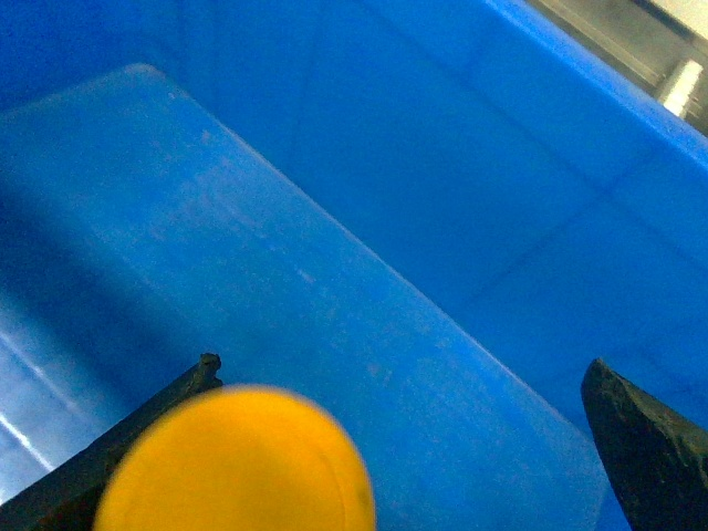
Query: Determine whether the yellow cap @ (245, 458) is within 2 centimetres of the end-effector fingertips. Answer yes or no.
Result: No
